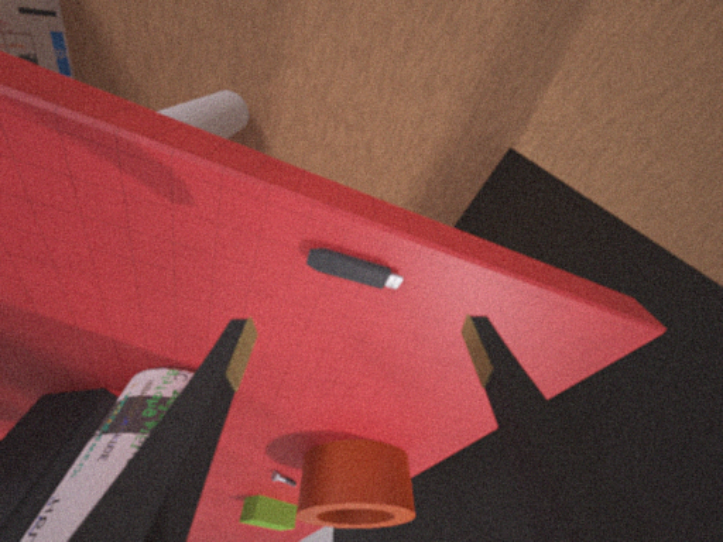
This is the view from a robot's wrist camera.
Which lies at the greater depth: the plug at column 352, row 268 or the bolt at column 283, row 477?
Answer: bolt
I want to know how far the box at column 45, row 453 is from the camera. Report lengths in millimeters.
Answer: 169
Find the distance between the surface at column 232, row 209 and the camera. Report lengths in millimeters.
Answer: 112
